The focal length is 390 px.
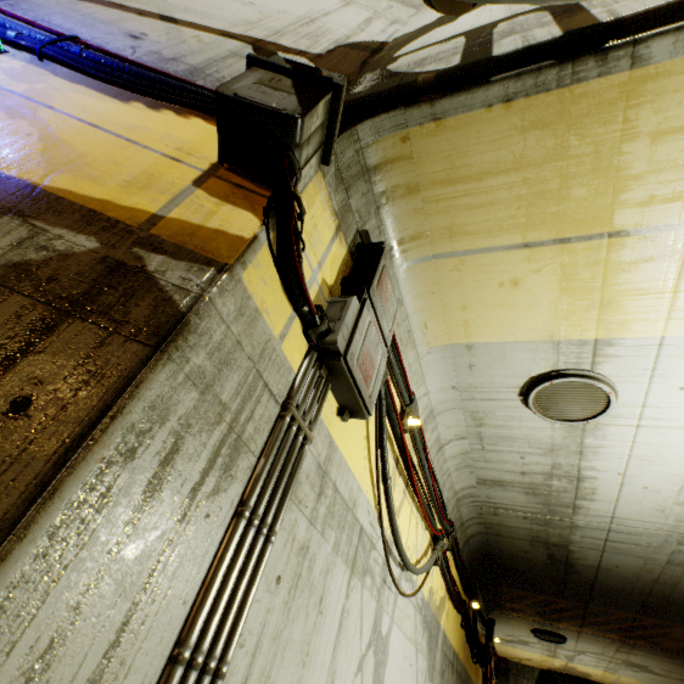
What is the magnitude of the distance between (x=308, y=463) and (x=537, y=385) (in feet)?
9.47

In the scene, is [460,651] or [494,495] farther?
[460,651]

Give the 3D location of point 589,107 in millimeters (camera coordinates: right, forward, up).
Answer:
(1483, 2319, 1408)

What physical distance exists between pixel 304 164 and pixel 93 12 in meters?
2.25

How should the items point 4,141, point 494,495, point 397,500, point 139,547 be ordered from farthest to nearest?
point 494,495
point 397,500
point 4,141
point 139,547

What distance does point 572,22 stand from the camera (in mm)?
2340

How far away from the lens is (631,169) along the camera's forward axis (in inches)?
98.1

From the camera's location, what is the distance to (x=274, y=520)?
1723 millimetres

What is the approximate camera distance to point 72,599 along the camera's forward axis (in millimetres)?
967

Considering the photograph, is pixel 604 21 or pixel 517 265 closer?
pixel 604 21

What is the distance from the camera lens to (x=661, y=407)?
151 inches

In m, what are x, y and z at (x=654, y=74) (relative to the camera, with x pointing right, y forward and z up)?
(1.73, 2.14, 1.48)

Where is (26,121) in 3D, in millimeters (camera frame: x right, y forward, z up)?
(-1463, 1771, 1024)

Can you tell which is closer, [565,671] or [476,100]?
[476,100]

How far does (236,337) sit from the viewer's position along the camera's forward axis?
157 centimetres

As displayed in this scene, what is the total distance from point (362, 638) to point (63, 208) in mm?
3017

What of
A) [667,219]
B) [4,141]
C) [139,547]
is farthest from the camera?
[667,219]

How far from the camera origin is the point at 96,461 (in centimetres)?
103

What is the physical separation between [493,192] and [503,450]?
3503 millimetres

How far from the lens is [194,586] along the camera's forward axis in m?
1.32

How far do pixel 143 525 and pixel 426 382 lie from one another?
3.50 metres

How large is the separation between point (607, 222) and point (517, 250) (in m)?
0.60

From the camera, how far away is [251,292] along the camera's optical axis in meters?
1.66
